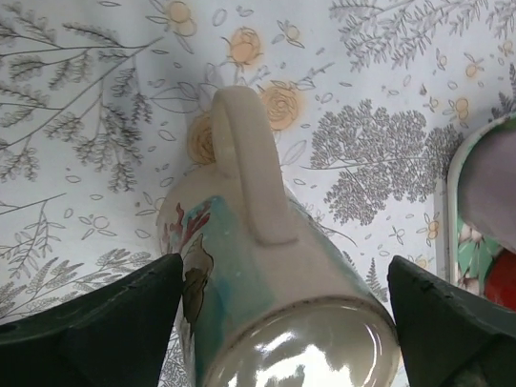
Where is the mug at [289, 338] left-right relative to the gripper fingers, and how far?
0.1 inches right
camera to the mug at [289, 338] distance pls
4.3 inches
